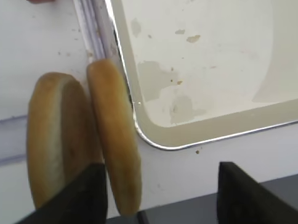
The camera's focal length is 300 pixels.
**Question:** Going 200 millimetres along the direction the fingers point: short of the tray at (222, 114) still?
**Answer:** nope

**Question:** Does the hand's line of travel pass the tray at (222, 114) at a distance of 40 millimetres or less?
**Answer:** nope

